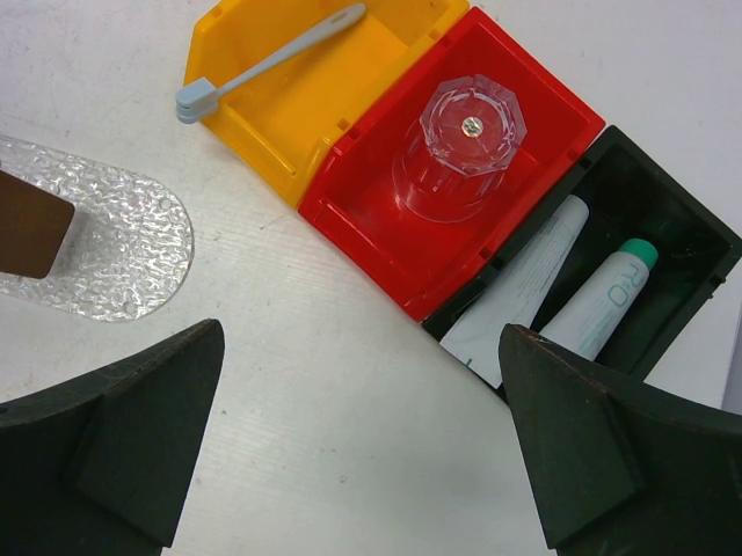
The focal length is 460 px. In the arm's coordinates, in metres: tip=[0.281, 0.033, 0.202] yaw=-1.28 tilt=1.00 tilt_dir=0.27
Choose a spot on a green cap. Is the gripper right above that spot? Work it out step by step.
Green cap: pixel (640, 248)
Going straight down, the gripper lands at: (353, 336)
Offset right in the image ≈ 0.214 m
Offset up in the image ≈ 0.066 m
Image right, in the arm's axes = (cos(yaw), sin(yaw)) = (cos(-1.28), sin(-1.28)) = (0.287, -0.958)
Image up, in the arm's axes = (-sin(yaw), cos(yaw)) = (0.958, 0.287)
Move = offset right × image right + offset up × image up = 0.214 × (0.287, -0.958) + 0.066 × (0.958, 0.287) = (0.125, -0.186) m
New position = tip + move = (0.281, 0.033) + (0.125, -0.186) = (0.406, -0.153) m
Length of the move = √(0.125² + (-0.186)²) = 0.224 m
Lined up (within 0.02 m)? 0.224 ≥ 0.02, so no
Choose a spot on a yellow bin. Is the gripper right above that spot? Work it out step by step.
Yellow bin: pixel (284, 118)
Going straight down, the gripper lands at: (353, 336)
Offset right in the image ≈ -0.058 m
Offset up in the image ≈ 0.174 m
Image right, in the arm's axes = (cos(yaw), sin(yaw)) = (cos(-1.28), sin(-1.28)) = (0.287, -0.958)
Image up, in the arm's axes = (-sin(yaw), cos(yaw)) = (0.958, 0.287)
Move = offset right × image right + offset up × image up = -0.058 × (0.287, -0.958) + 0.174 × (0.958, 0.287) = (0.150, 0.106) m
New position = tip + move = (0.281, 0.033) + (0.150, 0.106) = (0.431, 0.139) m
Length of the move = √(0.150² + 0.106²) = 0.184 m
Lined up (within 0.02 m)? 0.184 ≥ 0.02, so no
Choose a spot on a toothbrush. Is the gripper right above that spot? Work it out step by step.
Toothbrush: pixel (197, 101)
Going straight down, the gripper lands at: (353, 336)
Offset right in the image ≈ -0.106 m
Offset up in the image ≈ 0.154 m
Image right, in the arm's axes = (cos(yaw), sin(yaw)) = (cos(-1.28), sin(-1.28)) = (0.287, -0.958)
Image up, in the arm's axes = (-sin(yaw), cos(yaw)) = (0.958, 0.287)
Move = offset right × image right + offset up × image up = -0.106 × (0.287, -0.958) + 0.154 × (0.958, 0.287) = (0.117, 0.146) m
New position = tip + move = (0.281, 0.033) + (0.117, 0.146) = (0.398, 0.179) m
Length of the move = √(0.117² + 0.146²) = 0.187 m
Lined up (within 0.02 m)? 0.187 ≥ 0.02, so no
